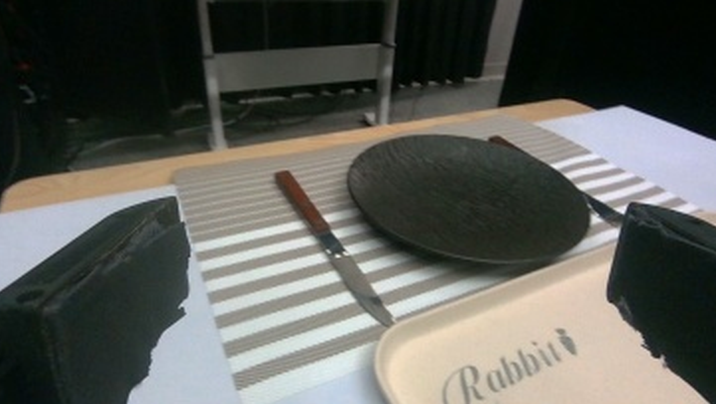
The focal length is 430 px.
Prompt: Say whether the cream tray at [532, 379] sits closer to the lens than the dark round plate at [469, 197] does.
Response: Yep.

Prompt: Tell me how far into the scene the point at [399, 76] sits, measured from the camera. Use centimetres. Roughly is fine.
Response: ~247cm.

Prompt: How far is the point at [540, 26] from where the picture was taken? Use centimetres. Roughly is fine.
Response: ~150cm.

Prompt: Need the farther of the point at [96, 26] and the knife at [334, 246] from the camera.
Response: The point at [96, 26].

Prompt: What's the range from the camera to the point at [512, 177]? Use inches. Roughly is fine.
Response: ~16in.

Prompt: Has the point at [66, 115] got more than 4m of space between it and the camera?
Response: Nope.

